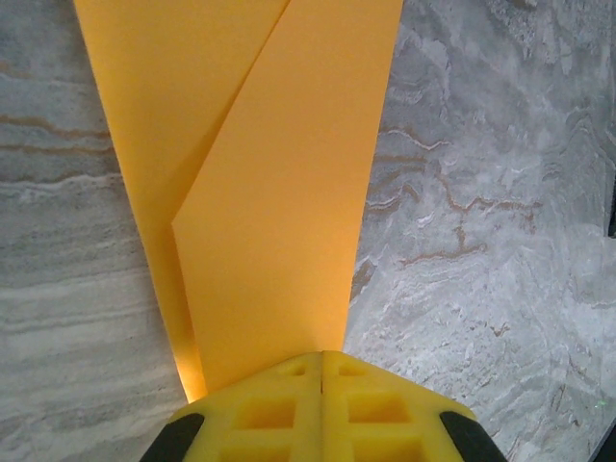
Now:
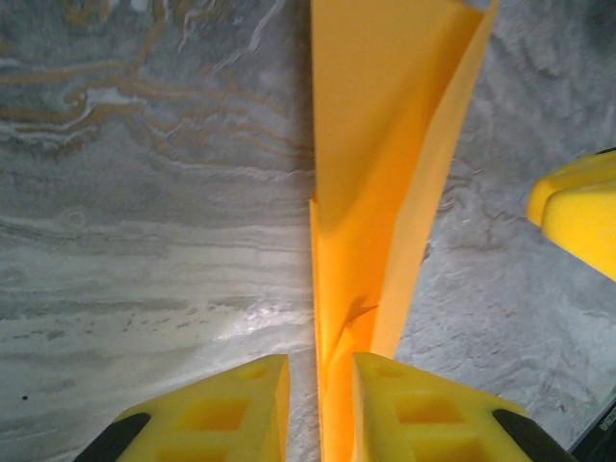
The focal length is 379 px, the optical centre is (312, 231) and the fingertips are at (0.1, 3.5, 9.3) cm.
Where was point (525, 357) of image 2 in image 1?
[525, 378]
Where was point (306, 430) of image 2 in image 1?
out of view
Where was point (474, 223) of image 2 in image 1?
[437, 221]
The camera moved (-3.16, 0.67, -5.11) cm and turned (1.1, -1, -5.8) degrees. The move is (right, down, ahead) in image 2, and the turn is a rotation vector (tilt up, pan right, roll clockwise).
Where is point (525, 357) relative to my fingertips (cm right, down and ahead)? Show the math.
Same point in image 1: (525, 378)
Lens distortion: small
Corrected for the turn = (525, 378) rotated by (-1.1, 1, 5.8) degrees = (519, 409)
Disparity in y = 409 - 357 = 52 px
Pixels from centre = 409 - 231 = 178 px
Depth = (focal length * move down - pixels from centre * move ahead) / disparity = (379 * 0.67 - 178 * (-5.11)) / 52 = (253.93 - (-909.58)) / 52 = 1163.51 / 52 = 22.4 cm
Right of the camera ≈ 12.8 cm
Down from the camera ≈ 7.5 cm
Offset = (right, down, depth) - fingertips = (12.8, 7.5, 22.4) - (0.1, 3.5, 9.3) = (12.7, 4.0, 13.1) cm
Between the fingers? no
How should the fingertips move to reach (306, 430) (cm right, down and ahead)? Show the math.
Same point in image 1: out of view, so can't triangulate
Estimated depth ≈ 13.0 cm
Right of the camera = (x - centre x) * depth / focal length = (306 - 312) * 13.0 / 379 = -0.2 cm
Down from the camera = (y - centre y) * depth / focal length = (430 - 231) * 13.0 / 379 = 6.8 cm
Offset = (right, down, depth) - fingertips = (-0.2, 6.8, 13.0) - (0.1, 3.5, 9.3) = (-0.3, 3.3, 3.7) cm
Between the fingers? no
